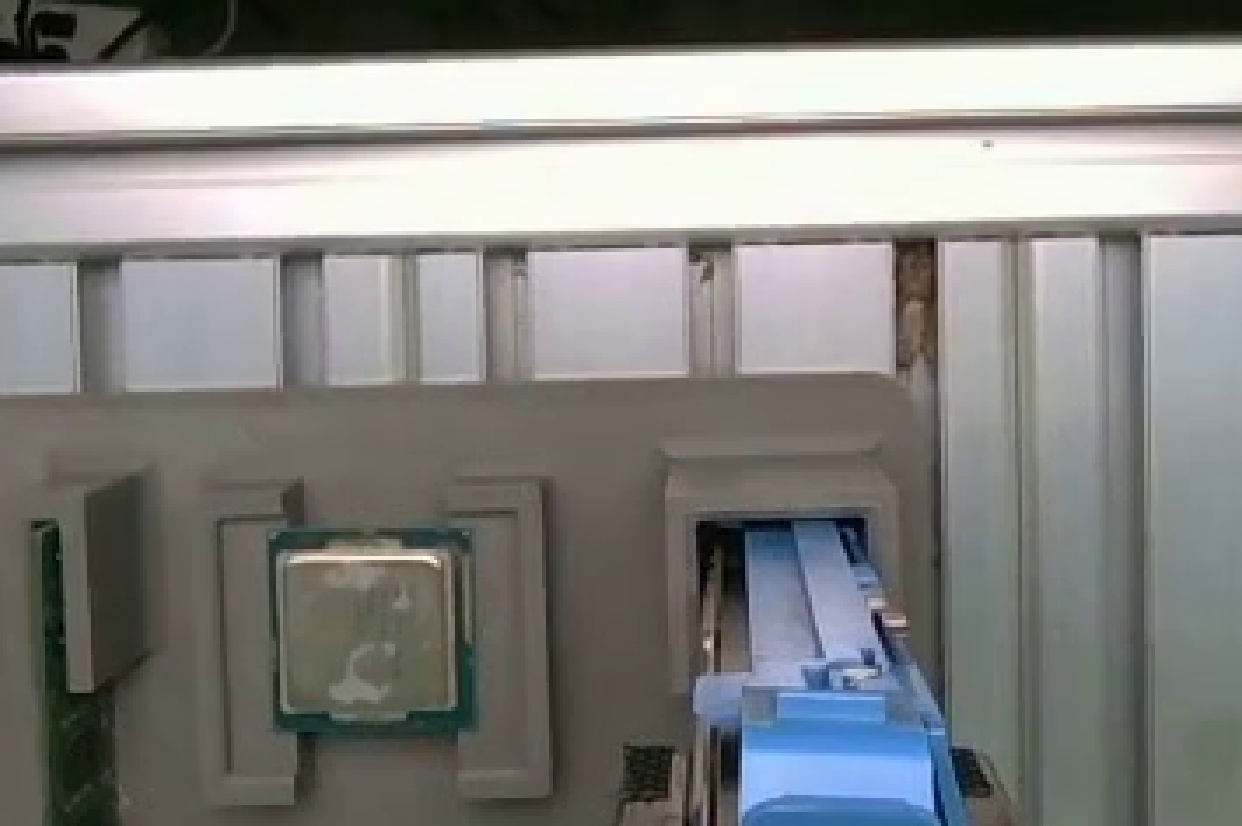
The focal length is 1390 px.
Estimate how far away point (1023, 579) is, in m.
0.274
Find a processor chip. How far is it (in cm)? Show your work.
Location: (372, 603)
Edge pixels: (369, 535), (374, 731)
Size in pixels = sqrt((374 - 369)**2 + (731 - 535)**2) = 196 px
True size ~ 3.6 cm
Distance = focal length * true size / size in pixels = 1390 * 3.6 / 196 = 25.5 cm
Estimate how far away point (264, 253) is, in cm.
27.1
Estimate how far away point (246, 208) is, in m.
0.270
